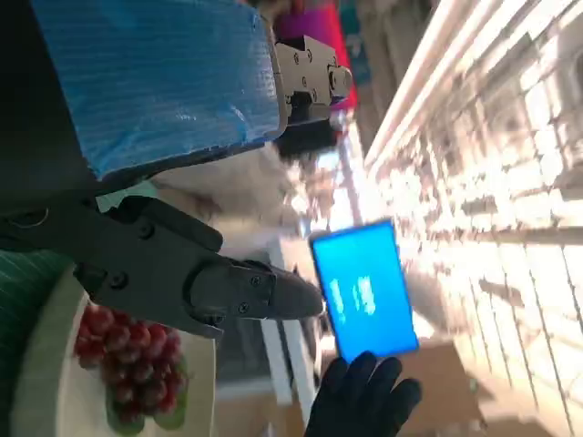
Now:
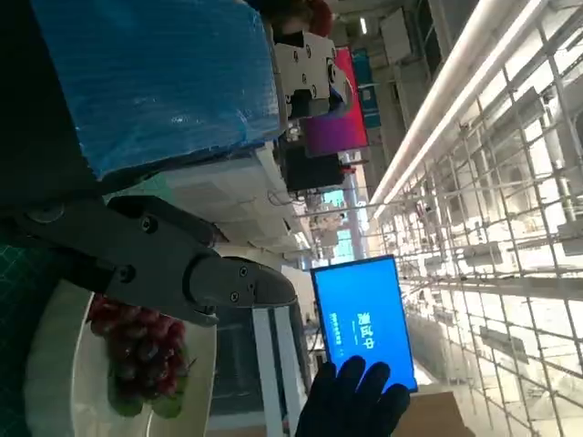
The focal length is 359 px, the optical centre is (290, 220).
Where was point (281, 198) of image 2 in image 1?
[276, 167]
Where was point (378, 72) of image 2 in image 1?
[367, 23]
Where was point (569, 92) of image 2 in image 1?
[568, 33]
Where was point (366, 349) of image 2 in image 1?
[368, 315]
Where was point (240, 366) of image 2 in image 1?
[246, 338]
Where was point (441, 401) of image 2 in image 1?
[443, 353]
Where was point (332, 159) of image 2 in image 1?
[324, 124]
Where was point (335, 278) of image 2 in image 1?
[335, 248]
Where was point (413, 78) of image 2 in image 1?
[403, 26]
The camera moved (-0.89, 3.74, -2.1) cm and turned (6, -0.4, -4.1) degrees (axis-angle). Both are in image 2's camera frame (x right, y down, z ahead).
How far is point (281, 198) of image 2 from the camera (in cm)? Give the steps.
Same point in image 1: (276, 167)
Lens distortion: small
With the camera's turn undone = (276, 167) rotated by (-6, 0.4, 4.1) degrees = (281, 204)
Shift in y = 204 - 198 = 6 px, too small to triangulate
Estimated depth ~ 247.2 cm
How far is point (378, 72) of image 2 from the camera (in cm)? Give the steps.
Same point in image 1: (367, 23)
Lens distortion: small
With the camera's turn undone = (367, 23) rotated by (-6, 0.4, 4.1) degrees = (378, 75)
Shift in y = 75 - 72 = 3 px, too small to triangulate
Estimated depth ~ 505.2 cm
